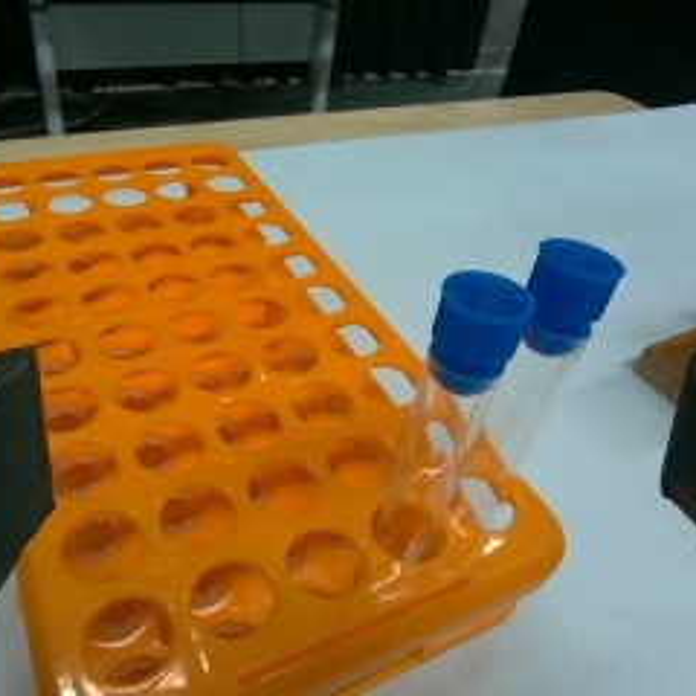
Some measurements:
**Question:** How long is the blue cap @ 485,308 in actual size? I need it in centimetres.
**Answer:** 2.2 cm

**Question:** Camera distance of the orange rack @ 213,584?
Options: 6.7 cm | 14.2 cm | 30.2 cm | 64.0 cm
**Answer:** 14.2 cm

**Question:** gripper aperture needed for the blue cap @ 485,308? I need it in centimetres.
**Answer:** 1.4 cm

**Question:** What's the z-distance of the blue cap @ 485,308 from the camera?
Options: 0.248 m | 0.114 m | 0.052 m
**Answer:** 0.114 m

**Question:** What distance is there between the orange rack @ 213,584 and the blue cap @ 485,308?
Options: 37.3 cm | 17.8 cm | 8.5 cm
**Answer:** 8.5 cm

